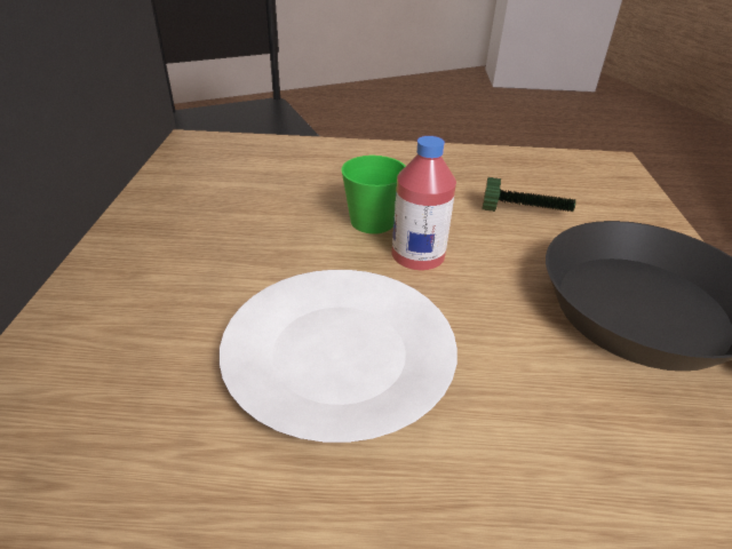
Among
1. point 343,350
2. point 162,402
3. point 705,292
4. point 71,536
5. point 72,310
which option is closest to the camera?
point 71,536

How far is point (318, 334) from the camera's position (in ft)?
1.84

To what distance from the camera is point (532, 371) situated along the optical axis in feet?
1.76

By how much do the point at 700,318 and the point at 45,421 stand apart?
0.68m

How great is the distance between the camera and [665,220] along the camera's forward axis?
0.78m

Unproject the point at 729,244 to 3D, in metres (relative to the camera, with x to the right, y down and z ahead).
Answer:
(1.458, -0.122, 2.124)

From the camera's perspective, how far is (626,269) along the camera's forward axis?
670 mm

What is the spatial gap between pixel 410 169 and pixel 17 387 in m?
0.45

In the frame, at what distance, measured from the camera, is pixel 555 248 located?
2.102 ft

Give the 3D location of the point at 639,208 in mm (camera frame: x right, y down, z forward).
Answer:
(414, -99, 799)

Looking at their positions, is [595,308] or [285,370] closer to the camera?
[285,370]

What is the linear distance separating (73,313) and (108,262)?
0.310 feet

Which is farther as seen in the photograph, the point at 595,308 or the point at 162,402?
the point at 595,308

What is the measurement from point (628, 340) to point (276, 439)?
346mm

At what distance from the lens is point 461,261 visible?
680 millimetres

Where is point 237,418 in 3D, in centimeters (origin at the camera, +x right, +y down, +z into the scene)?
(-11.7, 13.0, 48.0)

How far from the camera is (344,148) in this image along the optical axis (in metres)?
0.94

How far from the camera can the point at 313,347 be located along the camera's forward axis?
0.55 meters

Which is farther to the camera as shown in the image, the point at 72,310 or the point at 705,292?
the point at 705,292

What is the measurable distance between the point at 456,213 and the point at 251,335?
371mm

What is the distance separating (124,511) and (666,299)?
604mm

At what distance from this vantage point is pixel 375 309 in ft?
1.95

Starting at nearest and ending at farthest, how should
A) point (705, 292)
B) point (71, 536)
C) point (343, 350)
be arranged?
1. point (71, 536)
2. point (343, 350)
3. point (705, 292)
